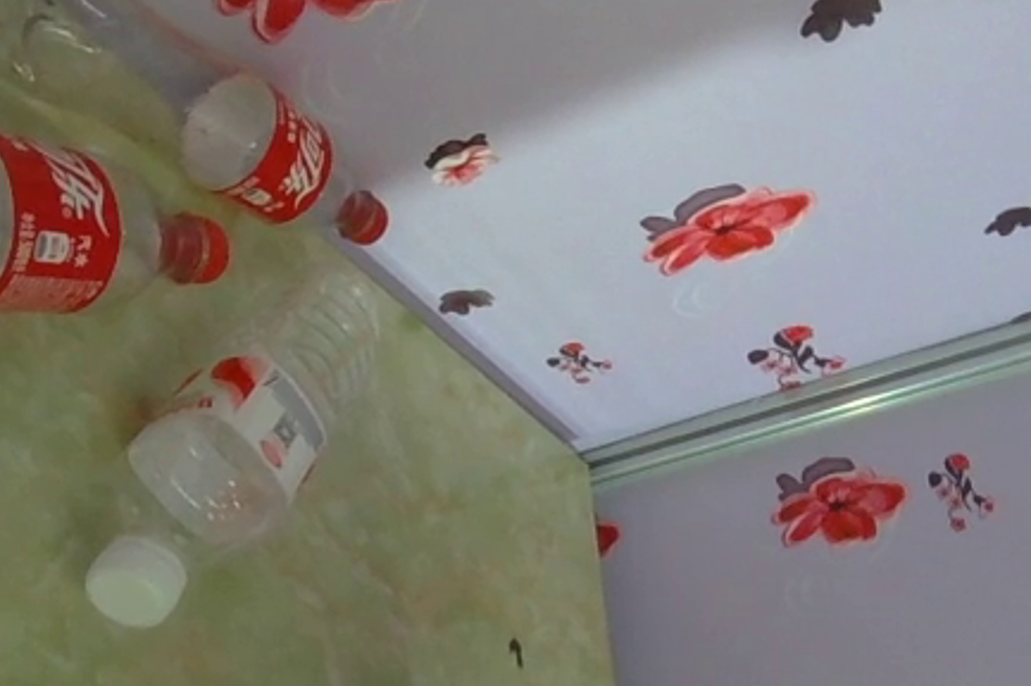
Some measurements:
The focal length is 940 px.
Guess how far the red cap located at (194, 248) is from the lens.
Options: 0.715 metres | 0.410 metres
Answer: 0.410 metres
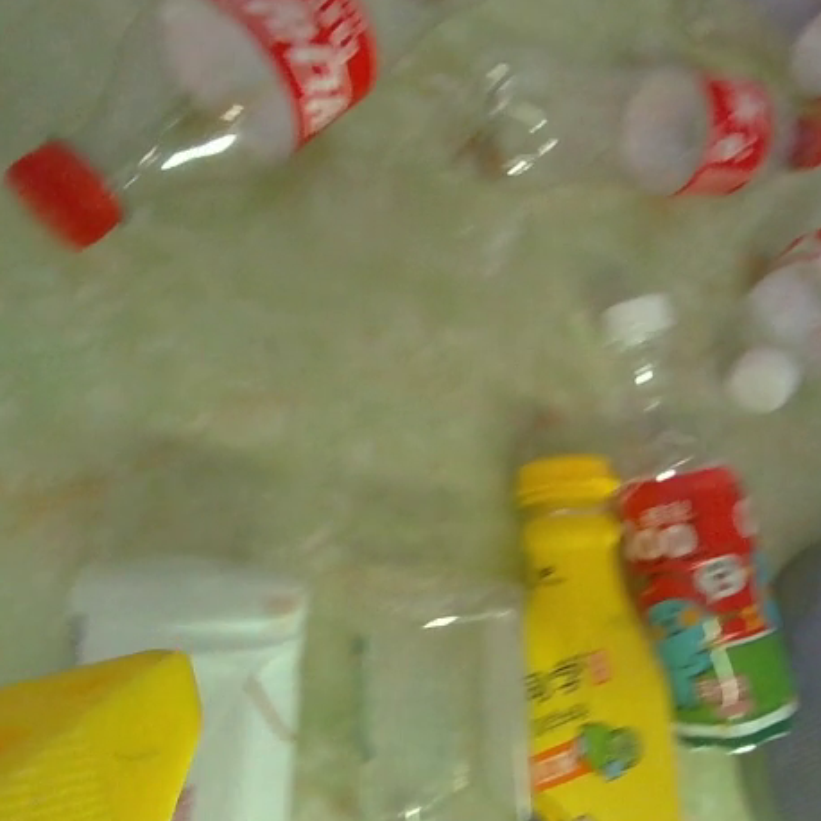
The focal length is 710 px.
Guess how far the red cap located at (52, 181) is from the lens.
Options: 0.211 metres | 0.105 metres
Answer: 0.211 metres
